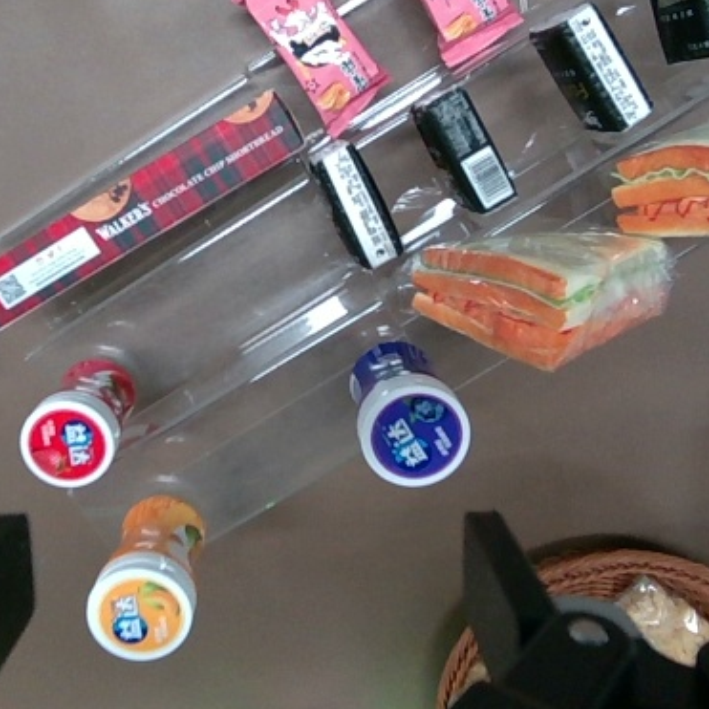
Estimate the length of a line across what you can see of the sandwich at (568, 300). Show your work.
Physical span ~ 14.0 cm
Edge pixels: (415, 308), (665, 295)
Span in the image = sqrt((665 - 415)**2 + (308 - 295)**2) = 250 px
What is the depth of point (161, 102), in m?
0.56
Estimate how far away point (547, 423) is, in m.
0.61
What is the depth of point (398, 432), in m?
0.36
